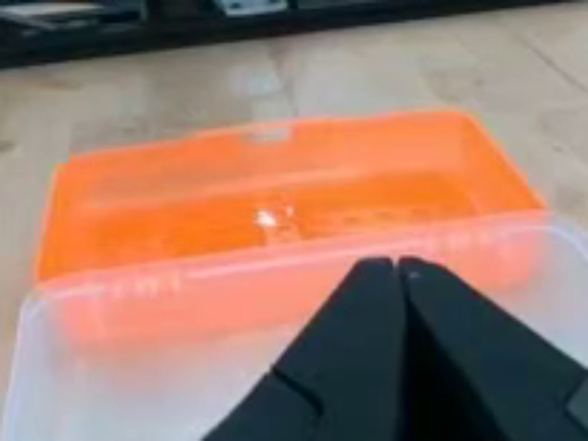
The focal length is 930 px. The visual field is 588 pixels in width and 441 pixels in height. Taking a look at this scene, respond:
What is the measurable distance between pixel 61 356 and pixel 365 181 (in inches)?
7.38

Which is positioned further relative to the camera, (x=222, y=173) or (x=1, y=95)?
(x=1, y=95)

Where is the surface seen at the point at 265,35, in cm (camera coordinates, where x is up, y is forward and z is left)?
(14.8, 72.6, 2.3)

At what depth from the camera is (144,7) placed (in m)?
0.718

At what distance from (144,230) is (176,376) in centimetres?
11.7

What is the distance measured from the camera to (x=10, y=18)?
0.705 meters

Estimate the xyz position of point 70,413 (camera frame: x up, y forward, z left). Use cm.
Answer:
(-7.0, 34.5, 8.1)

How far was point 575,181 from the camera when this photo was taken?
1.566ft

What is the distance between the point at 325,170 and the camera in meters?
0.487

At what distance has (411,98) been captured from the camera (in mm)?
593

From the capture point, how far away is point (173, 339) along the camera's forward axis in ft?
1.215

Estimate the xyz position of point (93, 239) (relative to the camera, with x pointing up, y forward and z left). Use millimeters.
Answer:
(-8, 450, 97)

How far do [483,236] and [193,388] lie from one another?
0.418 feet

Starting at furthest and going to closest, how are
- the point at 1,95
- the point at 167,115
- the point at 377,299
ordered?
the point at 1,95 → the point at 167,115 → the point at 377,299

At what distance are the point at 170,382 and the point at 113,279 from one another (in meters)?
0.046

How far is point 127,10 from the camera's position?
743 millimetres

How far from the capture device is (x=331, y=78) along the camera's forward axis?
2.081 feet

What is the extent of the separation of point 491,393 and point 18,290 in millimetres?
387

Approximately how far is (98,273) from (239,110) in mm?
253

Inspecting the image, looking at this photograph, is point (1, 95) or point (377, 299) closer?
point (377, 299)

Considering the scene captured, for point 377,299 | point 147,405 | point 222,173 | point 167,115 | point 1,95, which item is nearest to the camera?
point 377,299

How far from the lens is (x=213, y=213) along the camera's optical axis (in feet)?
1.526

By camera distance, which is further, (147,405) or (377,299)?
(147,405)
